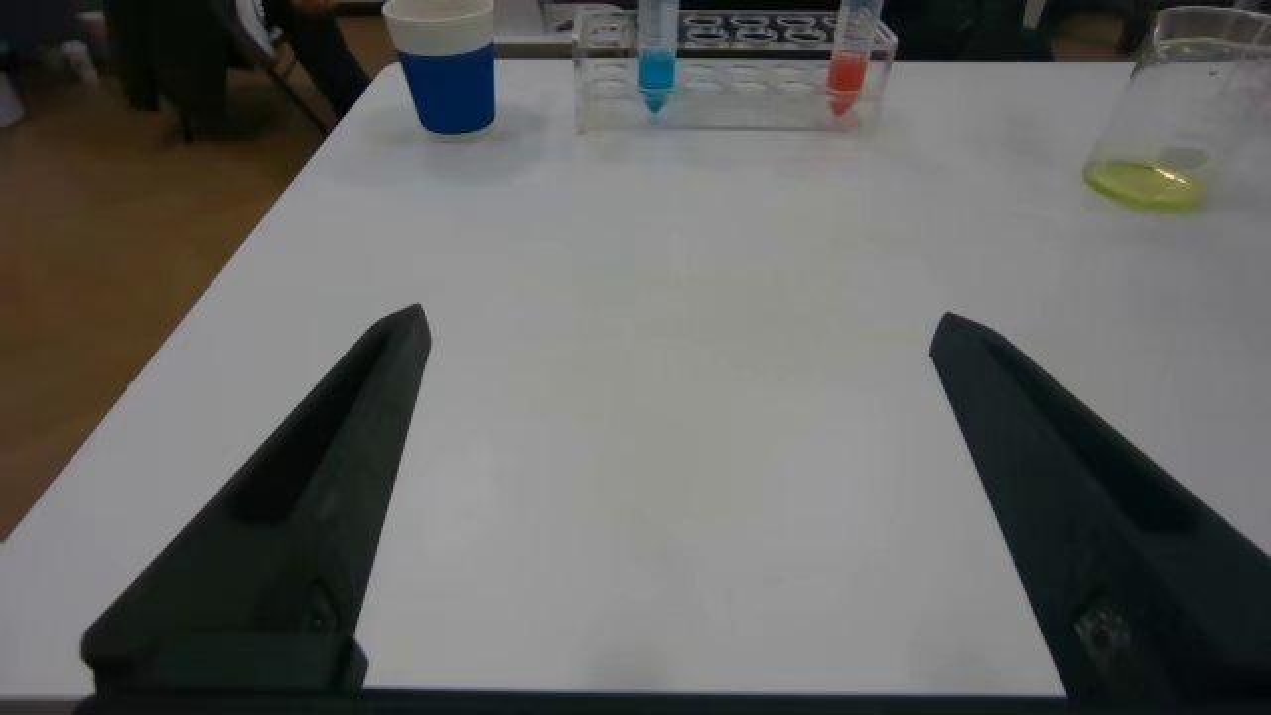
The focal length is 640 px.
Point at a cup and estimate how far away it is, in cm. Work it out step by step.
Location: (439, 28)
Endpoints: (403, 70), (493, 67)
Apparent size = √((493 − 403)² + (70 − 67)²) = 90 px
Actual size ≈ 6.3 cm
Distance = focal length × actual size ÷ apparent size = 640 × 6.3 ÷ 90 = 44.8 cm
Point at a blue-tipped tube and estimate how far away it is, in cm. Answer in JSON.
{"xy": [656, 92], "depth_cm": 48.9}
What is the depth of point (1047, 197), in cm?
43.8
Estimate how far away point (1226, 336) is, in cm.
33.4
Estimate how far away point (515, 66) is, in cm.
61.1
